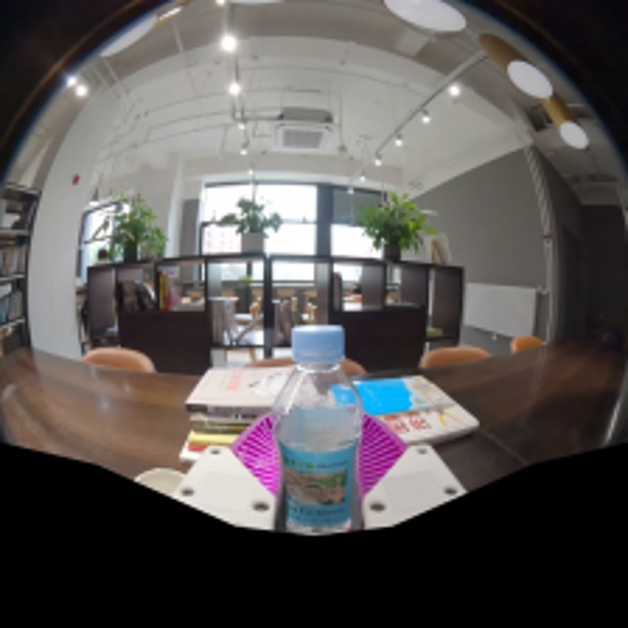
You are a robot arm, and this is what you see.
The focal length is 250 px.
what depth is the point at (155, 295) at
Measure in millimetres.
1343
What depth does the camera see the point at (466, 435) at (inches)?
14.3
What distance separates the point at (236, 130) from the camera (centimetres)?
367.1
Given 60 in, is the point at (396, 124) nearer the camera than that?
Nope.
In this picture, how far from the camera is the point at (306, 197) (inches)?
223.5
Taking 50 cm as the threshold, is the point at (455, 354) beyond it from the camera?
Yep.
